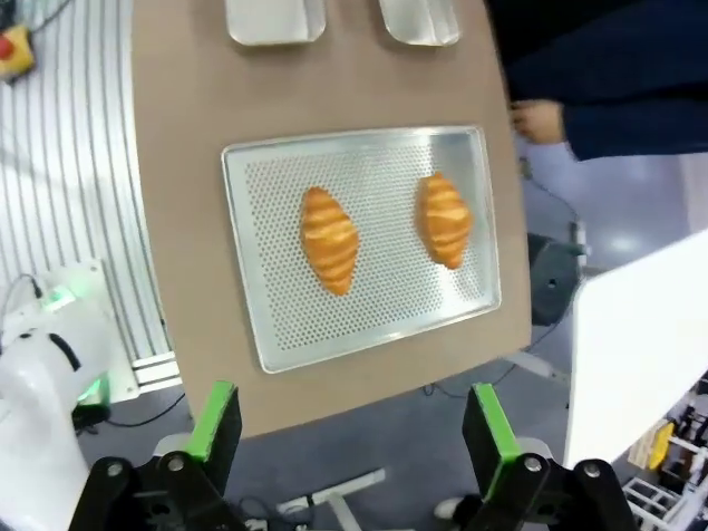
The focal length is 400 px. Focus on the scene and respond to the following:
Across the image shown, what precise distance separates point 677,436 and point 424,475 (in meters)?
2.935

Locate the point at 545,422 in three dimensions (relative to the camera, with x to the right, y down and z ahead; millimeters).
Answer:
(1107, 899, 2029)

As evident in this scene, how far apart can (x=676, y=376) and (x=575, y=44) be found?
1.127 m

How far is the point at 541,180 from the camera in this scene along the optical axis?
1.841 meters

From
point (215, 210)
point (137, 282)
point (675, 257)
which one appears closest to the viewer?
point (215, 210)

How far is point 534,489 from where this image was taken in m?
0.078

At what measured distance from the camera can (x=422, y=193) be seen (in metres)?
0.599

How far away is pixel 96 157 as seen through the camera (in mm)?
549

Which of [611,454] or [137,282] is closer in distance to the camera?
[137,282]

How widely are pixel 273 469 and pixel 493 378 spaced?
1.109 metres

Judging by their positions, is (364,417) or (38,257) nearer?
(38,257)

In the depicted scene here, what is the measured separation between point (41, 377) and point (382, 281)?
1.541ft

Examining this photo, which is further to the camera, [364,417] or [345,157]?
[364,417]

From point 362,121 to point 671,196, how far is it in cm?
299.2

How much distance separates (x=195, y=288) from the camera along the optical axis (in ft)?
1.642

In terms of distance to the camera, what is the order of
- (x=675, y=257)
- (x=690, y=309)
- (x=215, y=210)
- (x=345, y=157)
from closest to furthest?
(x=215, y=210) → (x=345, y=157) → (x=675, y=257) → (x=690, y=309)

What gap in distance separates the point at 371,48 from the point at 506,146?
0.285 meters

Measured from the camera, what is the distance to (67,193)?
536mm

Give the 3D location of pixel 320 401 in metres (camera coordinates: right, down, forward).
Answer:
(-0.050, 0.201, 0.576)

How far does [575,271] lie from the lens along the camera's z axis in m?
1.376

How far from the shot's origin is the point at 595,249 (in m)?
2.027

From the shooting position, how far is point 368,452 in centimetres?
166.6

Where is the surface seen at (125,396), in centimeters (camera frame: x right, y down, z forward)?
(-38.8, 22.0, 58.4)
